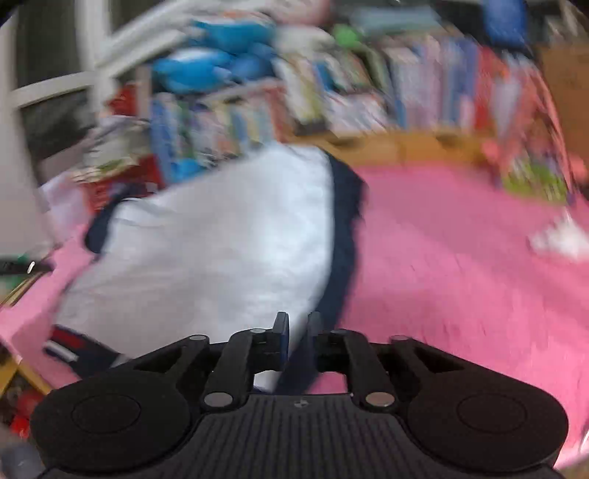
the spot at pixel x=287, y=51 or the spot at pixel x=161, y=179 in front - the spot at pixel x=287, y=51
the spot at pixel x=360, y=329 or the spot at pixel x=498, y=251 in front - the spot at pixel x=360, y=329
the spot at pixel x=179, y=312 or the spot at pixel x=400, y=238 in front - the spot at pixel x=179, y=312
